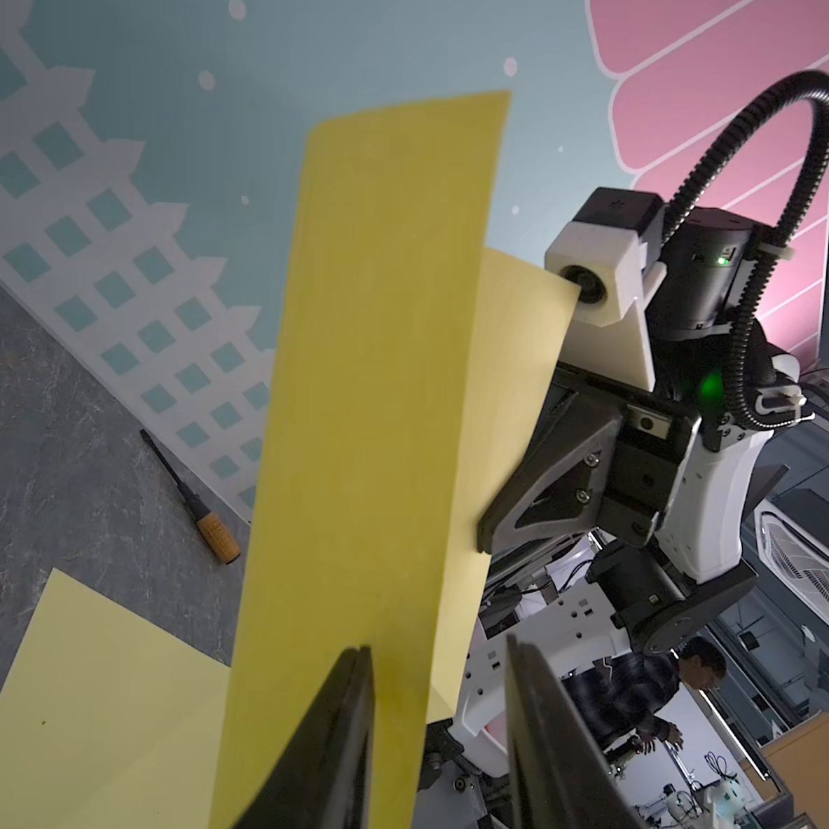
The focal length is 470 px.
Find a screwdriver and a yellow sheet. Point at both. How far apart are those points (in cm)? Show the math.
Screwdriver: pixel (212, 530), depth ≈ 50.0 cm
Yellow sheet: pixel (100, 740), depth ≈ 30.2 cm
Difference across the image ≈ 8.1 cm
Depth difference = 50.0 − 30.2 = 19.8 cm
Straight-line distance = √(difference across the image² + depth difference²) = √(8.1² + 19.8²) = 21.4 cm
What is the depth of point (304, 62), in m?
0.461
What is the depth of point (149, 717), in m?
0.341
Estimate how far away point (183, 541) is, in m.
0.473
